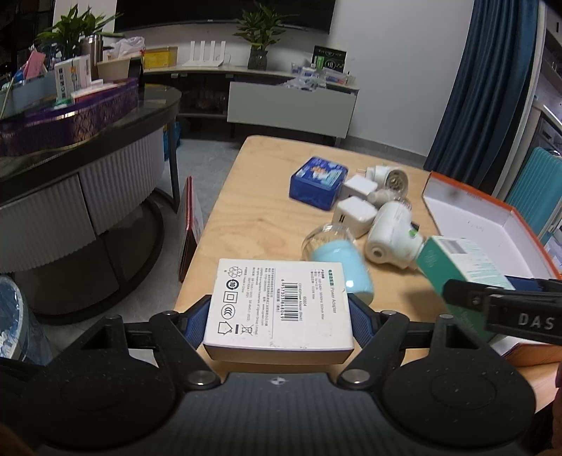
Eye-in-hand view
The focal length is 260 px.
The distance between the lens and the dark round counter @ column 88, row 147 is 28.2 cm.
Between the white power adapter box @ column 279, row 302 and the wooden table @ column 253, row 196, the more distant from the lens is the wooden table.
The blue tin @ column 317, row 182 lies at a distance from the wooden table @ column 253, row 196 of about 8.1 cm.
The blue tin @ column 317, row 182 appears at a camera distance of 31.0 cm.
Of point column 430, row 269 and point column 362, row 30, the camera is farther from point column 362, row 30.
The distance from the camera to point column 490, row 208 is 38.5 cm.
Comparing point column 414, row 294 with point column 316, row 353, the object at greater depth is point column 414, row 294.
